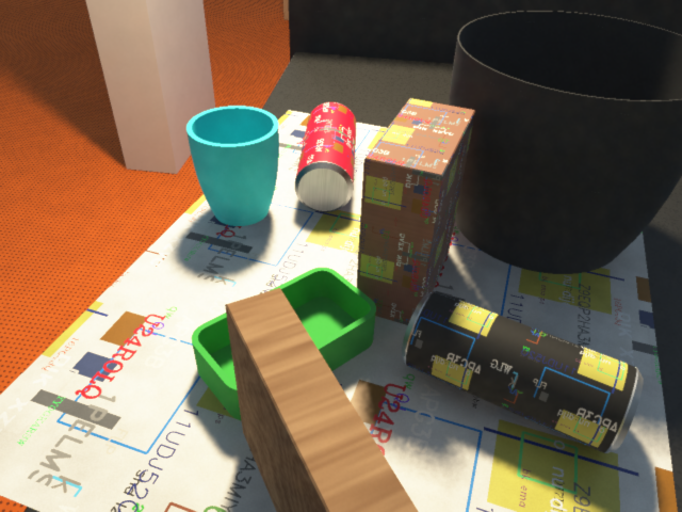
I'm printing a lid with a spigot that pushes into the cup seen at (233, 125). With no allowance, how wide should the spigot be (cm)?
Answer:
roughly 6.7 centimetres
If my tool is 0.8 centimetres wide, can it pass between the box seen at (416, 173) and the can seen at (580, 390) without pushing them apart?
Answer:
no
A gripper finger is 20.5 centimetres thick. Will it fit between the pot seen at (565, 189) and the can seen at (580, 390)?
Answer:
no
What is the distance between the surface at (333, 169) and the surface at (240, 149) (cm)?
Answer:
roughly 8.7 centimetres
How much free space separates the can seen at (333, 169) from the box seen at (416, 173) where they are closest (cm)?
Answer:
roughly 5.1 centimetres
